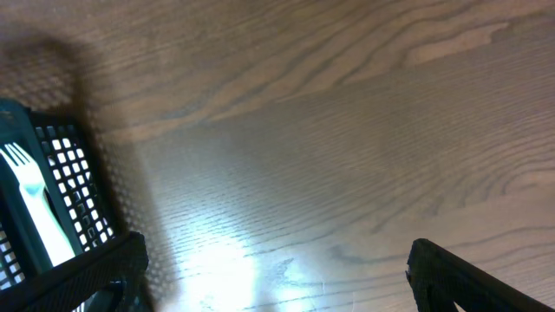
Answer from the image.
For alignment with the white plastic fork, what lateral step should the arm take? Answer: Measured left/right from the fingertips, the white plastic fork sits 25.5cm left.
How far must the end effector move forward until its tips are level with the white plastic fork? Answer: In the pointing direction, the distance still to close between the jaws and the white plastic fork is 17.8cm.
